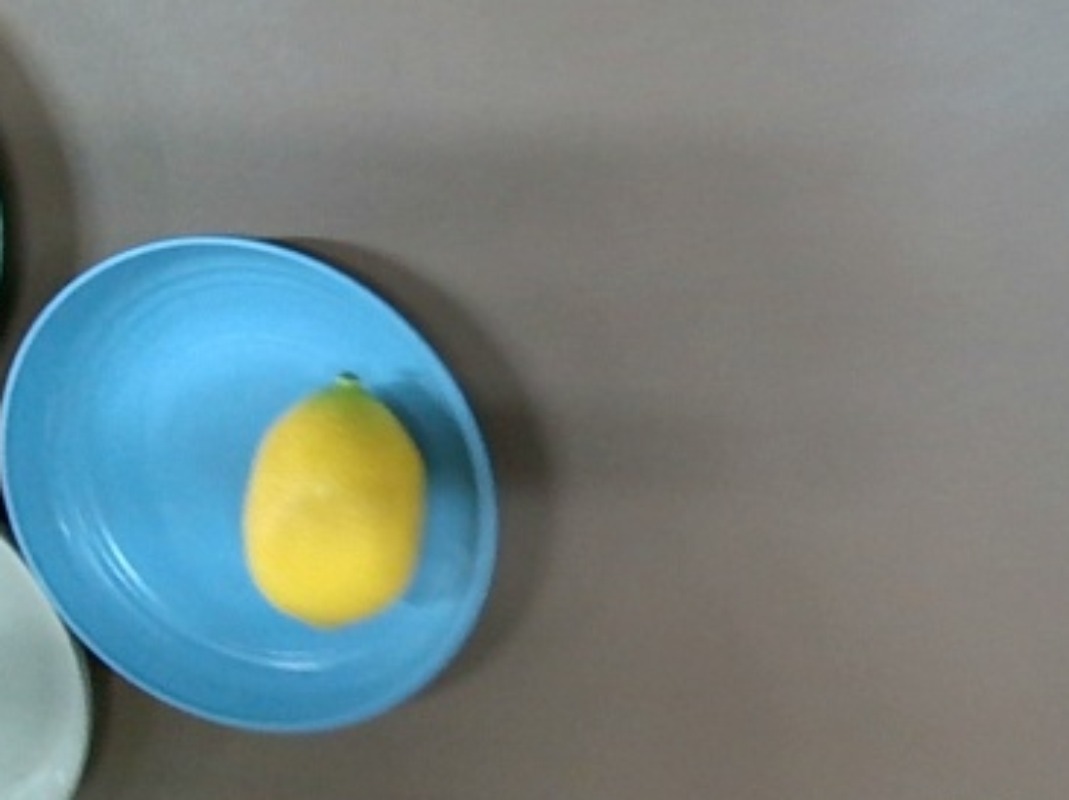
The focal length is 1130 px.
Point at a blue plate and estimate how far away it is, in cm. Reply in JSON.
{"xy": [156, 369], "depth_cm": 44.1}
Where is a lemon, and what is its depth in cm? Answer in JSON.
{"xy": [340, 474], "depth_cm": 38.9}
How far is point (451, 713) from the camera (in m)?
0.474
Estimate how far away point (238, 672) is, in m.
0.465
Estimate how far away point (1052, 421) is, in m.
0.405
